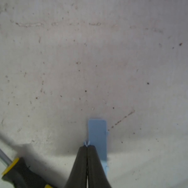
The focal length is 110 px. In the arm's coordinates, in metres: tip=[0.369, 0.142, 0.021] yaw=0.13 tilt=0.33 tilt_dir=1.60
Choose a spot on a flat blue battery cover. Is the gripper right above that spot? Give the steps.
Flat blue battery cover: pixel (97, 133)
Spot straight below the gripper: (86, 151)
Offset right in the image ~ 0.010 m
Offset up in the image ~ 0.014 m
Image right, in the arm's axes = (cos(yaw), sin(yaw)) = (cos(0.13), sin(0.13)) = (0.992, 0.130)
Image up, in the arm's axes = (-sin(yaw), cos(yaw)) = (-0.130, 0.992)
Move = offset right * image right + offset up * image up = 0.010 * (0.992, 0.130) + 0.014 * (-0.130, 0.992) = (0.008, 0.015) m
Goal = tip + move = (0.369, 0.142) + (0.008, 0.015) = (0.377, 0.157) m
Length of the move = sqrt(0.008**2 + 0.015**2) = 0.017 m
Lined up (within 0.02 m)? 0.017 < 0.02, so yes
